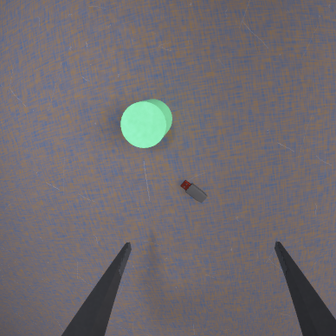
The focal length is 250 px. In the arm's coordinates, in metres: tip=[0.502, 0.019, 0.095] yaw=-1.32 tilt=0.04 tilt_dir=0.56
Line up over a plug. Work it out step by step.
Plug: pixel (194, 191)
Going straight down, the gripper lands at: (203, 201)
Offset right in the image ≈ -0.009 m
Offset up in the image ≈ 0.013 m
Image right, in the arm's axes = (cos(yaw), sin(yaw)) = (cos(-1.32), sin(-1.32)) = (0.248, -0.969)
Image up, in the arm's axes = (-sin(yaw), cos(yaw)) = (0.969, 0.248)
Move = offset right × image right + offset up × image up = -0.009 × (0.248, -0.969) + 0.013 × (0.969, 0.248) = (0.010, 0.012) m
Target = tip + move = (0.502, 0.019) + (0.010, 0.012) = (0.512, 0.031) m
Distance to move = √(0.010² + 0.012²) = 0.016 m
Already lined up (within 0.02 m)? 0.016 < 0.02, so yes
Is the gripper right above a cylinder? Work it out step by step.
Cylinder: pixel (145, 123)
Going straight down, the gripper lands at: (203, 201)
Offset right in the image ≈ -0.043 m
Offset up in the image ≈ 0.083 m
Image right, in the arm's axes = (cos(yaw), sin(yaw)) = (cos(-1.32), sin(-1.32)) = (0.248, -0.969)
Image up, in the arm's axes = (-sin(yaw), cos(yaw)) = (0.969, 0.248)
Move = offset right × image right + offset up × image up = -0.043 × (0.248, -0.969) + 0.083 × (0.969, 0.248) = (0.070, 0.062) m
Target = tip + move = (0.502, 0.019) + (0.070, 0.062) = (0.572, 0.081) m
Distance to move = √(0.070² + 0.062²) = 0.094 m
Lined up (within 0.02 m)? 0.094 ≥ 0.02, so no
